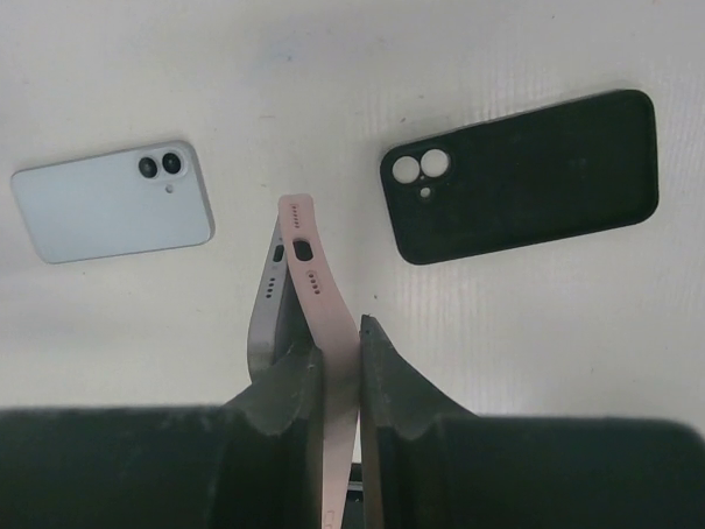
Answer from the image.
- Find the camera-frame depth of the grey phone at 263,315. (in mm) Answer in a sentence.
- The distance from the camera to the grey phone at 263,315 is 121 mm.
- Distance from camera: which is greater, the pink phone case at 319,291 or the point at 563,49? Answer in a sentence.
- Comparing the point at 563,49 and the pink phone case at 319,291, the more distant object is the point at 563,49.
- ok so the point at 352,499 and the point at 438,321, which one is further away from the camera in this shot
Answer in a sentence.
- Comparing how far the point at 352,499 and the point at 438,321 are from the camera, the farther is the point at 352,499.
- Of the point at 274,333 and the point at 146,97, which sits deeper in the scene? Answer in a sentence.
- In terms of distance to the camera, between the point at 274,333 and the point at 146,97 the larger belongs to the point at 146,97.
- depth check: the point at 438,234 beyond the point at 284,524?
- Yes.
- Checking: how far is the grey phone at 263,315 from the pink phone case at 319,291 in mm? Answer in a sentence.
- A string stretched from the grey phone at 263,315 to the pink phone case at 319,291 would measure 16 mm.
